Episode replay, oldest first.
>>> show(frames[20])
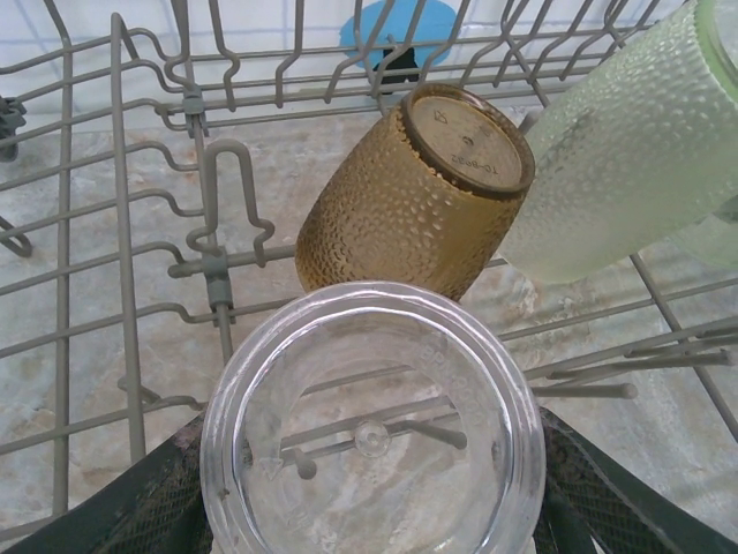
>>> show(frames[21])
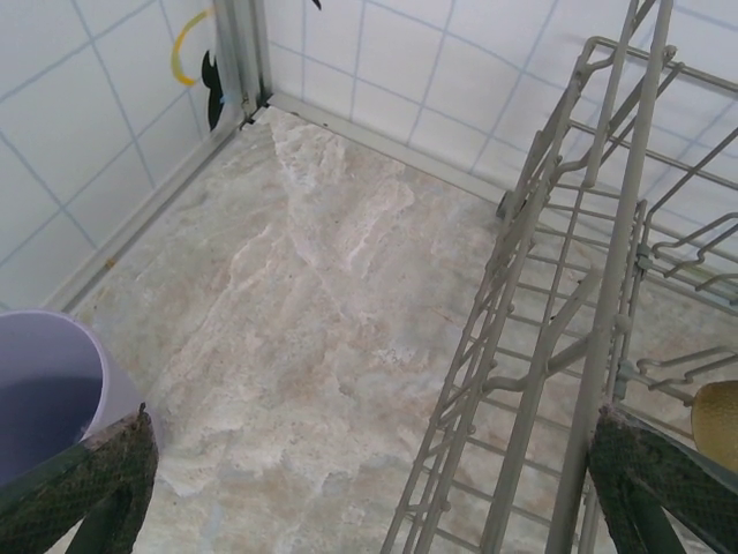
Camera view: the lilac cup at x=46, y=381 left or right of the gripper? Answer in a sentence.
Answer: From the hand's current position, the lilac cup at x=46, y=381 is to the left.
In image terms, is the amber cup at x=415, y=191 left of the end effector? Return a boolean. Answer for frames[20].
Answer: false
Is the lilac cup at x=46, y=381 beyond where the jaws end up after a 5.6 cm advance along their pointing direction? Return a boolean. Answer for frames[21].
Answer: true
